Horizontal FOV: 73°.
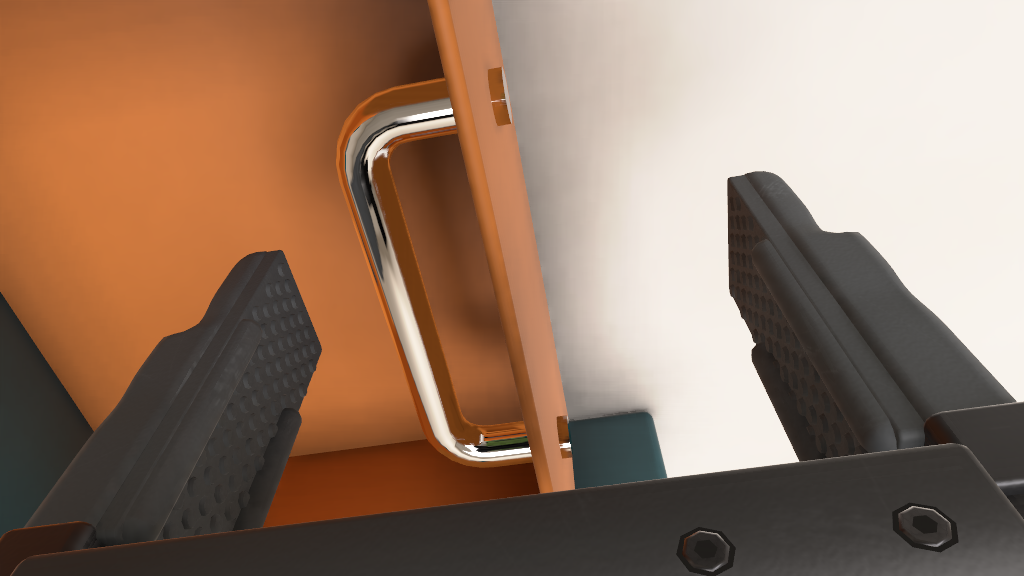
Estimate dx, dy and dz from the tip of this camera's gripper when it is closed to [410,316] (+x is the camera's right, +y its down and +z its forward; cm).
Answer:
(-2.5, 1.1, 1.8)

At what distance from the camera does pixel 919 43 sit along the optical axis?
204 millimetres

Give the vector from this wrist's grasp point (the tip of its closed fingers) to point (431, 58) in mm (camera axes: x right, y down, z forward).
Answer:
(-22, -60, 41)

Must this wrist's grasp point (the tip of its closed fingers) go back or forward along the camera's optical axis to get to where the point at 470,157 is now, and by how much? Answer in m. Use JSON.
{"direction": "back", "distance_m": 0.043}

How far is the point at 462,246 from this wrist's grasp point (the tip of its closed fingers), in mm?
75

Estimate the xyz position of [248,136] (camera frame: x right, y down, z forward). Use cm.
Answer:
(-7.9, -4.5, 20.7)

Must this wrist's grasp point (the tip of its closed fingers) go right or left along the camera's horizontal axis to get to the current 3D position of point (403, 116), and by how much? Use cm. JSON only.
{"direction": "left", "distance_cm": 2.2}

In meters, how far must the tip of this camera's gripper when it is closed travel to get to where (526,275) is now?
0.014

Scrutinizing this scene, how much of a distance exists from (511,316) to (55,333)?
201 mm

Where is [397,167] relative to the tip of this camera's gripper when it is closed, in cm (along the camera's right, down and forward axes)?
(-3.4, -3.3, 5.9)

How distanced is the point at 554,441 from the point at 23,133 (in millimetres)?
181

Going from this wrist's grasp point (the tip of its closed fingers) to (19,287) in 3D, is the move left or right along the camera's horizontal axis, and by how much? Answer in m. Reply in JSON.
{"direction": "left", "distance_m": 0.167}

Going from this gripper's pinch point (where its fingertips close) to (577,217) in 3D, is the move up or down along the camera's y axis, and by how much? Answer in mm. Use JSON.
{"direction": "up", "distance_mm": 20}

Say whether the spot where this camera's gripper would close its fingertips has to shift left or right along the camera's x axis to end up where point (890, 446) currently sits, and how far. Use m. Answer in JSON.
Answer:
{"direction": "right", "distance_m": 0.044}

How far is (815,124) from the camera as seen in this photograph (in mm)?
217

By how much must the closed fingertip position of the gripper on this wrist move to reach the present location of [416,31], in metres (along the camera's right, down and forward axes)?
(-0.026, -0.066, 0.038)

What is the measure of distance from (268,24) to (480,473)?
0.531 feet

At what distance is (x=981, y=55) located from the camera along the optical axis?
206 millimetres

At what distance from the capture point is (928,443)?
0.078m

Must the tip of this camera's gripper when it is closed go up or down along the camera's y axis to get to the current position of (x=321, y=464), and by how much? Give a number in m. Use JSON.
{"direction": "down", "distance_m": 0.073}
